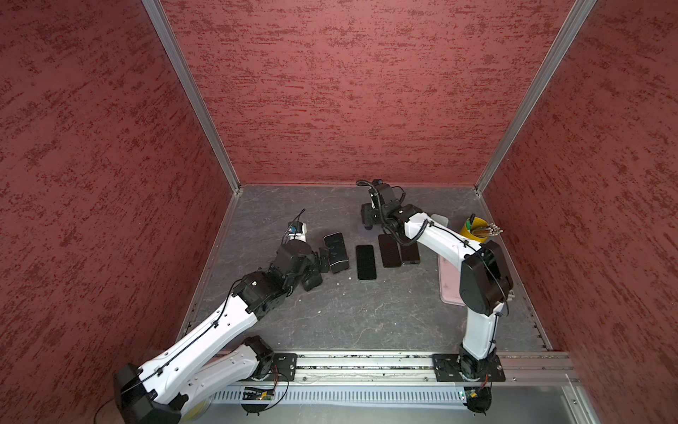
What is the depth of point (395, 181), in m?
1.255
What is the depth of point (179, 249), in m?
0.857
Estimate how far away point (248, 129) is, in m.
1.029
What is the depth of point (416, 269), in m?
0.969
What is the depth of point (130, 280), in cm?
66.7
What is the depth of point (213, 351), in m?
0.452
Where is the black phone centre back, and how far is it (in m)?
(334, 245), 0.905 m
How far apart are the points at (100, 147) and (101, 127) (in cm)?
4.6
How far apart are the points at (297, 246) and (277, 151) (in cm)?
67.8
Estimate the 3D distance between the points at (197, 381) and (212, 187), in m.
0.758
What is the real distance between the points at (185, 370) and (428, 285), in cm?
75.6
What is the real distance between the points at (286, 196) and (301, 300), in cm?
50.1
